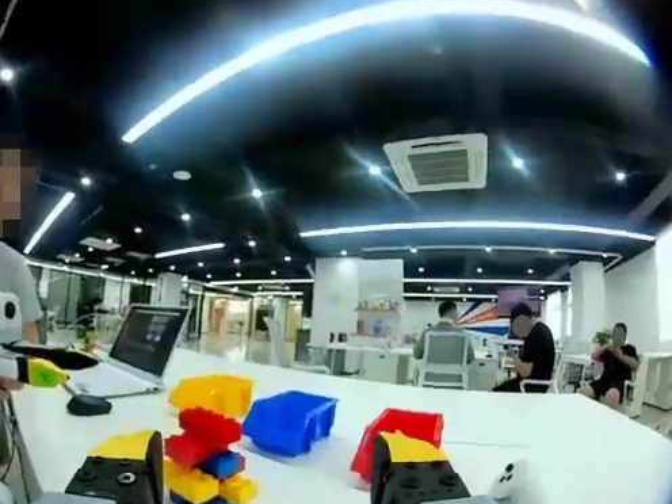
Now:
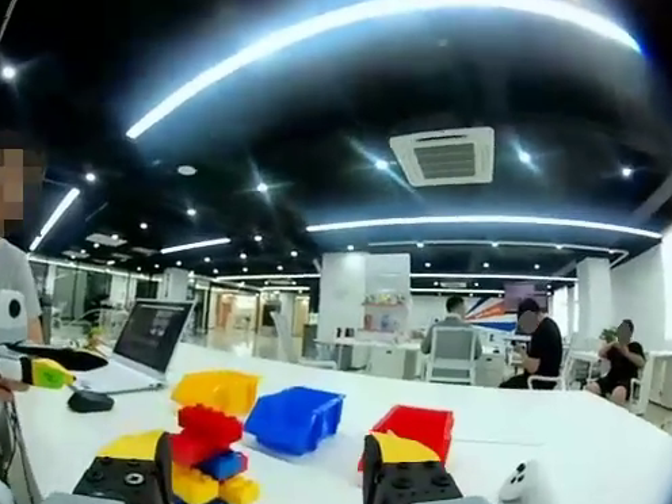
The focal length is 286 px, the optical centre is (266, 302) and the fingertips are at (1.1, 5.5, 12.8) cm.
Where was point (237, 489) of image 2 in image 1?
[236, 488]
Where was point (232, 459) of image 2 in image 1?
[231, 460]
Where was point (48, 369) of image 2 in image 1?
[43, 369]
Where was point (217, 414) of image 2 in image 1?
[217, 416]
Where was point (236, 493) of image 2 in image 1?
[235, 492]
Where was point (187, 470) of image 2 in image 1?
[188, 470]
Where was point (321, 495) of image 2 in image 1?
[317, 496]
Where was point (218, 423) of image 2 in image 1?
[218, 425]
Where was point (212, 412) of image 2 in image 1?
[211, 414]
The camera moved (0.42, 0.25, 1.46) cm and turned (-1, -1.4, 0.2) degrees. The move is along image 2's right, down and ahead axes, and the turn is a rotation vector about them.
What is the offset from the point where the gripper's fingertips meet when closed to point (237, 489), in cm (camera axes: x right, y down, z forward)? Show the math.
Match in image 1: (236, 488)
Lens distortion: too large to triangulate
Depth ~ 24.2 cm
Right of the camera ~ -2.8 cm
Down from the camera ~ 18.8 cm
From the fingertips = (right, down, depth) - fingertips = (-2.8, 18.8, 24.2) - (1.1, 5.5, 12.8) = (-3.9, 13.3, 11.4) cm
Would closing now pinch that exact spot? no
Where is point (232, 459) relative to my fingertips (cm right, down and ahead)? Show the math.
Match in image 1: (231, 460)
Lens distortion: too large to triangulate
Depth ~ 24.7 cm
Right of the camera ~ -3.3 cm
Down from the camera ~ 15.3 cm
From the fingertips = (right, down, depth) - fingertips = (-3.3, 15.3, 24.7) - (1.1, 5.5, 12.8) = (-4.4, 9.8, 11.9) cm
Would closing now pinch that exact spot? no
